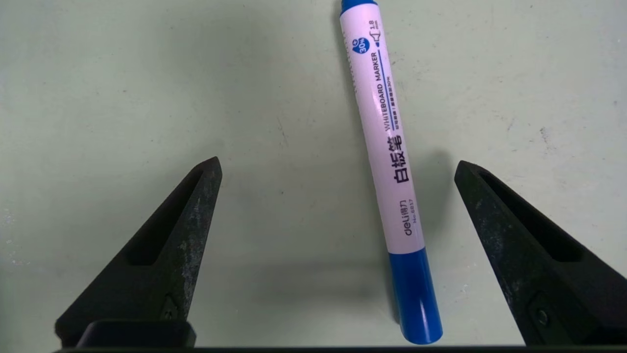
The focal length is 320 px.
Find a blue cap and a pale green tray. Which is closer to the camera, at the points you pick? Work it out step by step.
Blue cap: at (416, 297), depth ≈ 12.8 cm
Pale green tray: at (147, 97), depth ≈ 15.1 cm
Compare the depths: 12.8 < 15.1
Closer to the camera: blue cap
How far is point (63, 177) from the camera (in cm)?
15.8
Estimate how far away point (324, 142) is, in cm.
14.3
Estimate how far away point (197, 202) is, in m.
0.097
